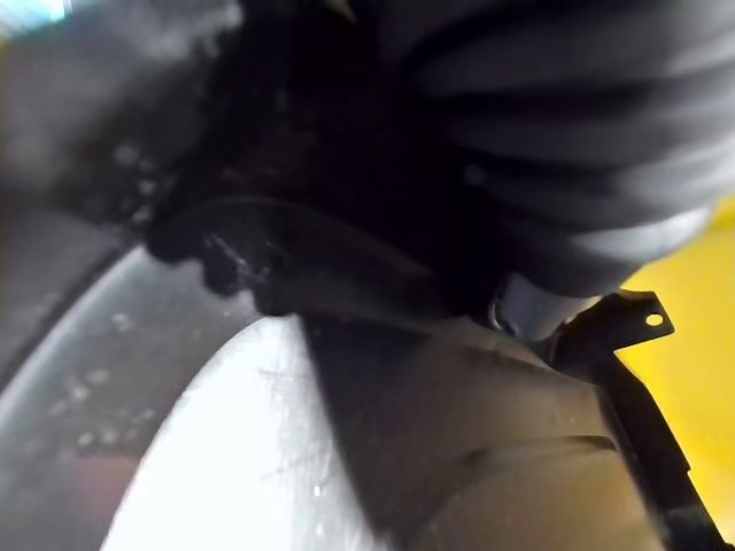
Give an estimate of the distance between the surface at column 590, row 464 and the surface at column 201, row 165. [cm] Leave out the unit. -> 18
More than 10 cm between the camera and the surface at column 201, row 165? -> No.
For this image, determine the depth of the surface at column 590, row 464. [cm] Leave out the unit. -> 16
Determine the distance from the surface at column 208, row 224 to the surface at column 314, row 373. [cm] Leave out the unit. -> 4
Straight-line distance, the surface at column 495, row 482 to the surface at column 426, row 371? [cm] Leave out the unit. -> 4
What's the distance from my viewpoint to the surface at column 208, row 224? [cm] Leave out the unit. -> 7
